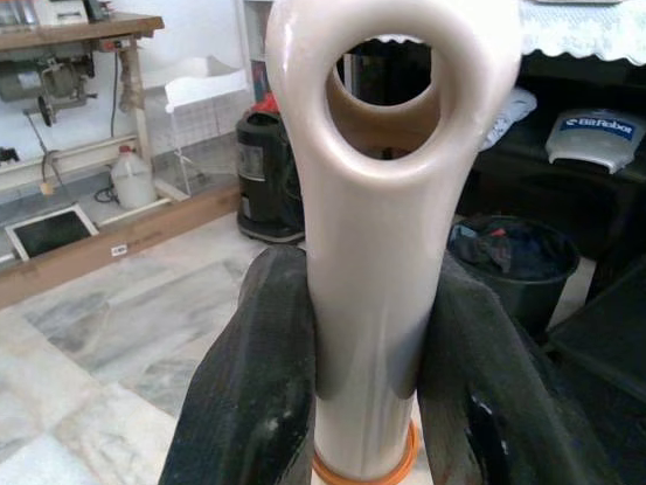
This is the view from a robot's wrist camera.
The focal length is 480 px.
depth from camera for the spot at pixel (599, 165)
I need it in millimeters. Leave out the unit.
925
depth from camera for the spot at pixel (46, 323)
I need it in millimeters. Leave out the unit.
1268
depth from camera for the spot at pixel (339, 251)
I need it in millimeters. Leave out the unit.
67
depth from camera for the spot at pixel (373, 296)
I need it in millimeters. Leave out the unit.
69
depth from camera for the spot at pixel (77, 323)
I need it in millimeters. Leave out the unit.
1262
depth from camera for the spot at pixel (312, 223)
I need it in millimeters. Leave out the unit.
69
